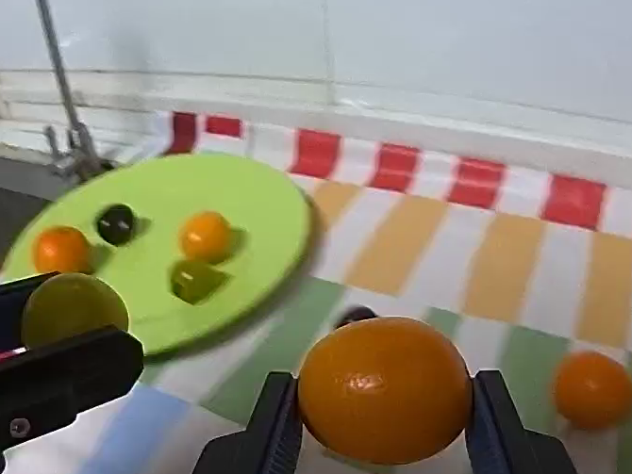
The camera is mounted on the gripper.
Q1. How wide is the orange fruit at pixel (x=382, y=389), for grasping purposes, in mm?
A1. 35 mm.

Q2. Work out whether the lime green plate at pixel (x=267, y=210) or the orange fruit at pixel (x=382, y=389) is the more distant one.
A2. The lime green plate.

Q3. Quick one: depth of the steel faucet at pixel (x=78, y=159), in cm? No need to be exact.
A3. 48 cm.

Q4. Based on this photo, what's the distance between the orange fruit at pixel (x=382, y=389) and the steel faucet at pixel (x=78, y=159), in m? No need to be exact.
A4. 0.47 m.

